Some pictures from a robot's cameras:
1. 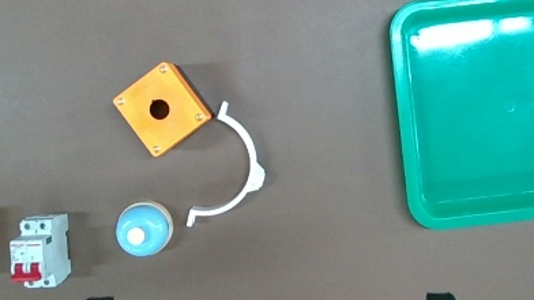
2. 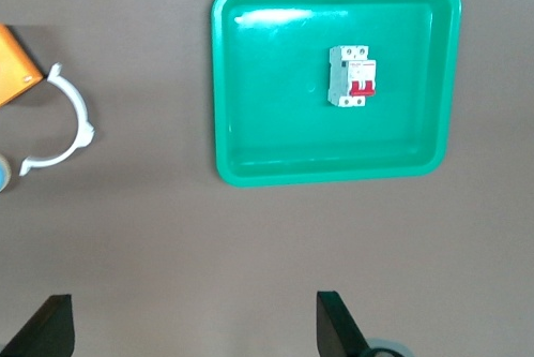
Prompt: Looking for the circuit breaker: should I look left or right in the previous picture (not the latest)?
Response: Left.

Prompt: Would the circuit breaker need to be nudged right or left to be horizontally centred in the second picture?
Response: Left.

